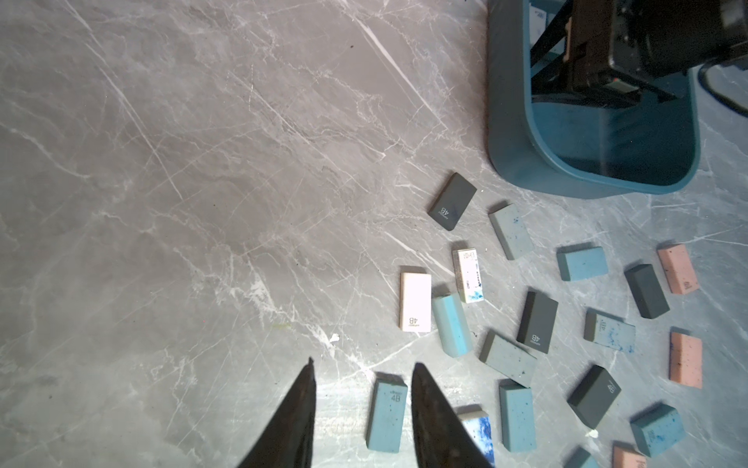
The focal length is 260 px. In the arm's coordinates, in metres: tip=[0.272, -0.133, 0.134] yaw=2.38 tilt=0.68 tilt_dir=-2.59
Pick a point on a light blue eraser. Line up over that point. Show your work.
Light blue eraser: pixel (448, 304)
Where the gripper would land: (336, 325)
Gap right in the image ≈ 0.089 m
Gap up in the image ≈ 0.014 m
Image right, in the arm's axes = (cos(yaw), sin(yaw)) = (cos(2.38), sin(2.38)) = (-0.724, 0.690)
Image up, in the arm's axes = (-sin(yaw), cos(yaw)) = (-0.690, -0.724)
Move = gap right · image right + gap up · image up = 0.089 · (-0.724, 0.690) + 0.014 · (-0.690, -0.724) = (-0.074, 0.051) m
New position = tip + move = (0.272, -0.133) + (-0.074, 0.051) = (0.198, -0.082) m
Length of the move = √((-0.074)² + 0.051²) = 0.090 m
Already lined up (within 0.02 m)? 0.090 ≥ 0.02, so no
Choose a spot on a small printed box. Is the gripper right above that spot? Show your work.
Small printed box: pixel (463, 257)
Where the gripper would land: (336, 325)
Gap right in the image ≈ 0.107 m
Gap up in the image ≈ 0.051 m
Image right, in the arm's axes = (cos(yaw), sin(yaw)) = (cos(2.38), sin(2.38)) = (-0.724, 0.690)
Image up, in the arm's axes = (-sin(yaw), cos(yaw)) = (-0.690, -0.724)
Move = gap right · image right + gap up · image up = 0.107 · (-0.724, 0.690) + 0.051 · (-0.690, -0.724) = (-0.113, 0.037) m
New position = tip + move = (0.272, -0.133) + (-0.113, 0.037) = (0.159, -0.096) m
Length of the move = √((-0.113)² + 0.037²) = 0.119 m
Lined up (within 0.02 m)? 0.119 ≥ 0.02, so no
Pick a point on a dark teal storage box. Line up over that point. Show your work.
Dark teal storage box: pixel (577, 151)
Where the gripper would land: (336, 325)
Gap right in the image ≈ 0.246 m
Gap up in the image ≈ 0.154 m
Image right, in the arm's axes = (cos(yaw), sin(yaw)) = (cos(2.38), sin(2.38)) = (-0.724, 0.690)
Image up, in the arm's axes = (-sin(yaw), cos(yaw)) = (-0.690, -0.724)
Move = gap right · image right + gap up · image up = 0.246 · (-0.724, 0.690) + 0.154 · (-0.690, -0.724) = (-0.284, 0.058) m
New position = tip + move = (0.272, -0.133) + (-0.284, 0.058) = (-0.012, -0.075) m
Length of the move = √((-0.284)² + 0.058²) = 0.290 m
Already lined up (within 0.02 m)? 0.290 ≥ 0.02, so no
